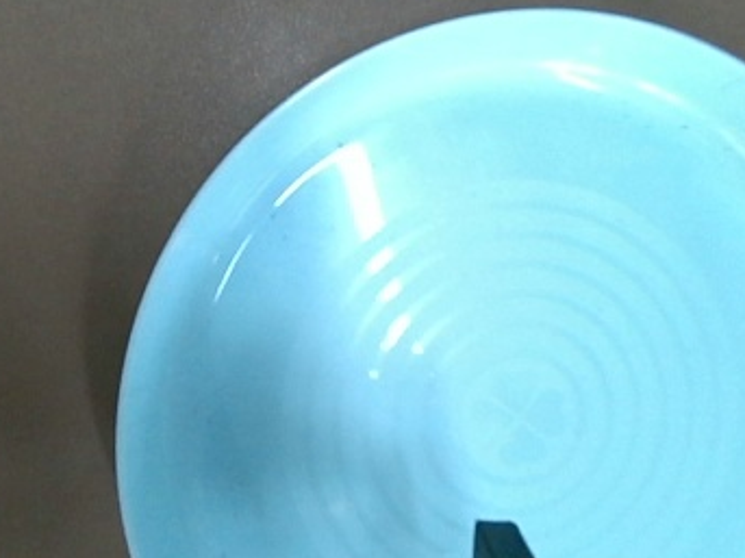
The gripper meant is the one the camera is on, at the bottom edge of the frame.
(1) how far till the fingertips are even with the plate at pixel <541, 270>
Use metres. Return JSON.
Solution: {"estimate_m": 0.043}
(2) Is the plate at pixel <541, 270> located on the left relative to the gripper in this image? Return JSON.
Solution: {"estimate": false}
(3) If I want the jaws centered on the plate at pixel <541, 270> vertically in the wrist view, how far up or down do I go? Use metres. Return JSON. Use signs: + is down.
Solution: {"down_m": -0.047}
